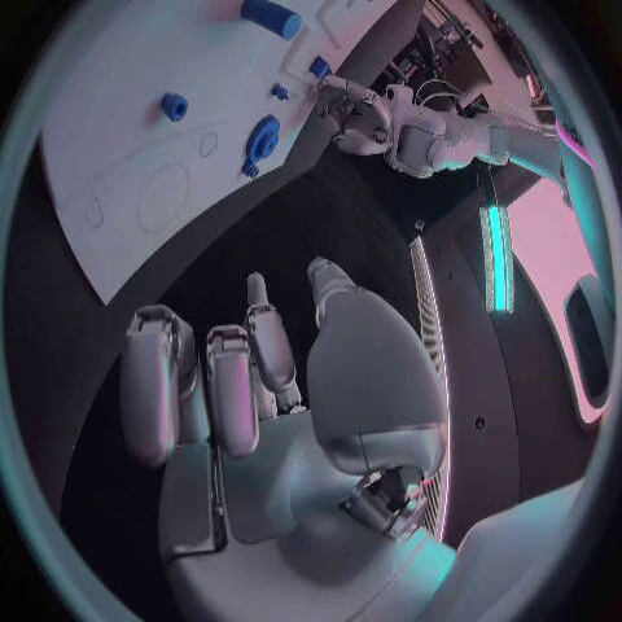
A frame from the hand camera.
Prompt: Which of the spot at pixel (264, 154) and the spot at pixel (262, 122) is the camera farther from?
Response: the spot at pixel (264, 154)

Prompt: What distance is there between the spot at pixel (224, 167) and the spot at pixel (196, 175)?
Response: about 5.0 centimetres

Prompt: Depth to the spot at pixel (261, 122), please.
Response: about 17.2 centimetres

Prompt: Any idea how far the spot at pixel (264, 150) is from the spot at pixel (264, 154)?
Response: about 0.7 centimetres

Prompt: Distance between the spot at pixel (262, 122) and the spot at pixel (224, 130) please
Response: about 6.5 centimetres

